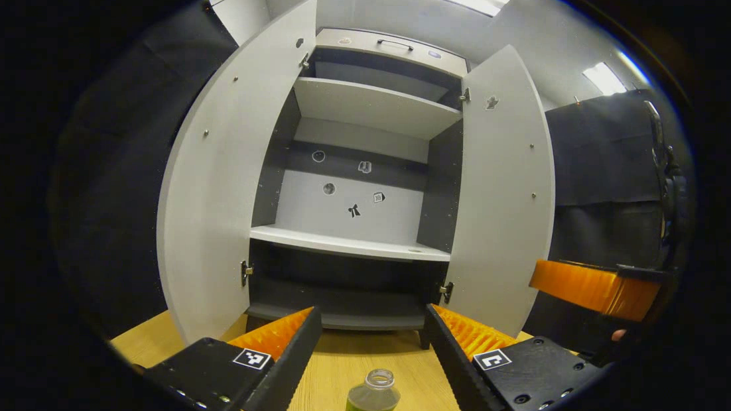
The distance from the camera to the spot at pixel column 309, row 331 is 11.2 centimeters.
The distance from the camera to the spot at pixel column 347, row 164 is 67.4 centimeters.
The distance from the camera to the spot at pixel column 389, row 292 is 63.4 centimeters.
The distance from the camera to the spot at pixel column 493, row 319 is 26.0 centimeters.
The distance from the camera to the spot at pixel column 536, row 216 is 23.3 centimeters.
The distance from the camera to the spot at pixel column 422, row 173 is 70.8 centimeters.
